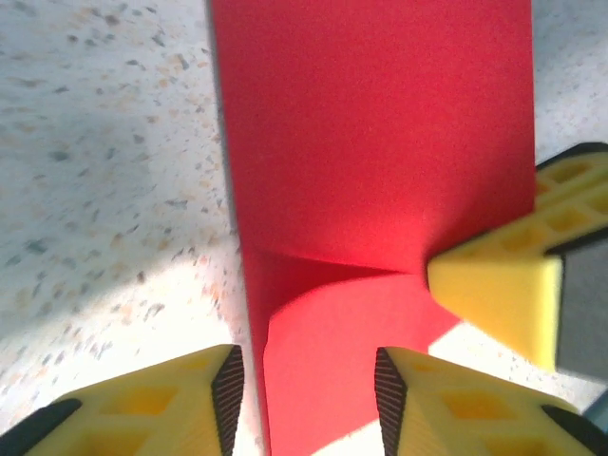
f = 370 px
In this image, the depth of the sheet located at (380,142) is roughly 0.123 m.
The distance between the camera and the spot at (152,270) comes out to 0.119 m.
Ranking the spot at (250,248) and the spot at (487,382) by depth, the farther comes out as the spot at (250,248).
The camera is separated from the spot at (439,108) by 0.120 m.
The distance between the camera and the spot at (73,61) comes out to 0.100 m.
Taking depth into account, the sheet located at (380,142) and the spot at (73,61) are 0.093 m apart.
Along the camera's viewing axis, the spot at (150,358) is 0.123 m out.
